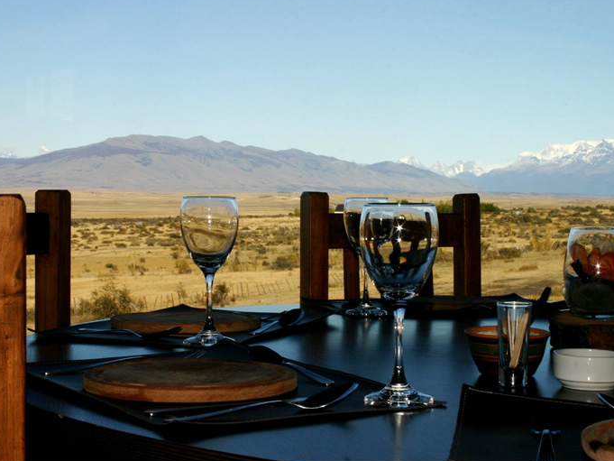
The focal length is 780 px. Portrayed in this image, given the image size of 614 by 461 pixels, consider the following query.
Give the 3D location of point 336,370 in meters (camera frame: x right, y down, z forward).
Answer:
(0.05, 0.21, 1.19)

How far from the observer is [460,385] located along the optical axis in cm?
112

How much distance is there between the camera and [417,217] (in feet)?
3.21

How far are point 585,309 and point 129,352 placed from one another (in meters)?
0.85

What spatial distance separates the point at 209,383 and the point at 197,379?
4cm

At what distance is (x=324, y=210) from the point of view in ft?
8.06

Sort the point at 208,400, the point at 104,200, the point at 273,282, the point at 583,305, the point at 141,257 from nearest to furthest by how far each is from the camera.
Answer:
the point at 208,400, the point at 583,305, the point at 273,282, the point at 141,257, the point at 104,200

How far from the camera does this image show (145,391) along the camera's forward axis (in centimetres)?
95

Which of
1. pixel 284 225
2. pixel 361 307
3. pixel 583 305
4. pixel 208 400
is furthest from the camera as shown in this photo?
pixel 284 225

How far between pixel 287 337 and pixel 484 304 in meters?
0.57

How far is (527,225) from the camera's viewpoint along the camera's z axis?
37518 mm

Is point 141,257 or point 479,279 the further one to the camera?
point 141,257

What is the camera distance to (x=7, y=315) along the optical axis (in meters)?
0.80

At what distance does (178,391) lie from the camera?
95 centimetres

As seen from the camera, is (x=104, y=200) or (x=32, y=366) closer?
(x=32, y=366)

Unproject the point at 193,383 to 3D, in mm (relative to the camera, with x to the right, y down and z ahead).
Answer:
(-144, 195, 986)

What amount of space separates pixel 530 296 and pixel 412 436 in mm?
19533

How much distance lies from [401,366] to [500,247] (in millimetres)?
30466

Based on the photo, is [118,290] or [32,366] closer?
[32,366]

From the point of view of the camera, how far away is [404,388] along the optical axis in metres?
0.98

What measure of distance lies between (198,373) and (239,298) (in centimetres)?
1981

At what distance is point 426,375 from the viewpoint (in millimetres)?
1193

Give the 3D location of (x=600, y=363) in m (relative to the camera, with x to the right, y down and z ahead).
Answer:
(0.41, 0.18, 1.08)
